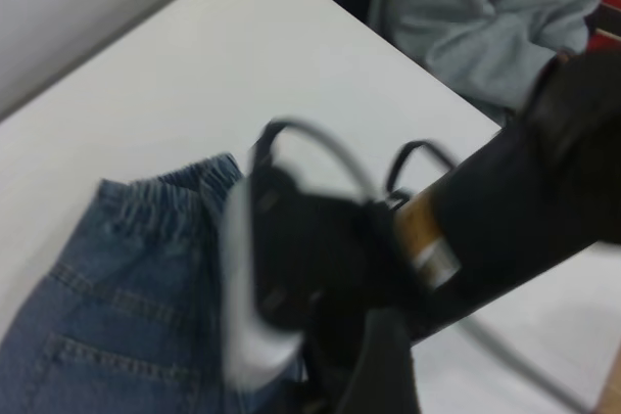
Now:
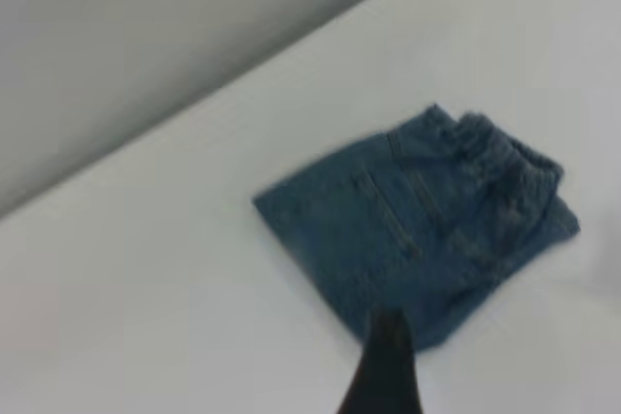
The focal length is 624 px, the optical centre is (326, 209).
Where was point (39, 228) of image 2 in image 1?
out of view
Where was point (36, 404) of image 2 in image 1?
out of view
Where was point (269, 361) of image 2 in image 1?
out of view
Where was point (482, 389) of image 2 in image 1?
out of view
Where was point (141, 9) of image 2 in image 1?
out of view
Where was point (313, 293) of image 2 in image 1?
out of view
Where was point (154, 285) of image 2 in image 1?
out of view
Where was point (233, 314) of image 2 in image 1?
out of view
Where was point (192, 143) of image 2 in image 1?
out of view
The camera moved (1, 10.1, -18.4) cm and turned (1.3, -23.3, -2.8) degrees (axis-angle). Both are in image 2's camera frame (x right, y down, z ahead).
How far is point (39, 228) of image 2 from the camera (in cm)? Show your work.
In image 1: out of view, so can't triangulate
Depth by eye: about 67.9 cm
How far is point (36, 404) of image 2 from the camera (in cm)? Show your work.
In image 1: out of view, so can't triangulate
Depth by eye: about 57.6 cm
